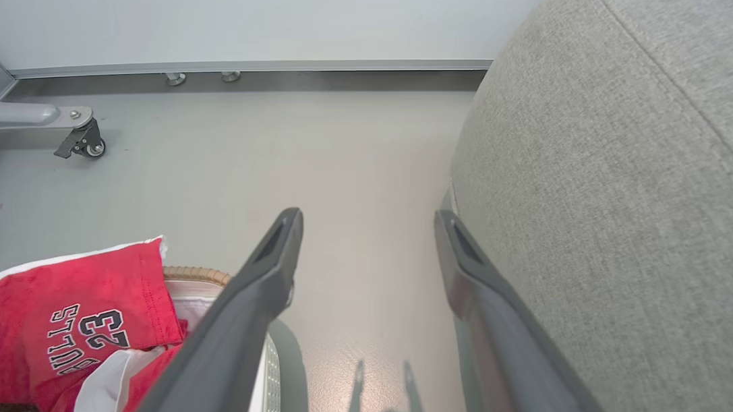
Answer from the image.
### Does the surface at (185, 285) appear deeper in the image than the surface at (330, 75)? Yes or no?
No.

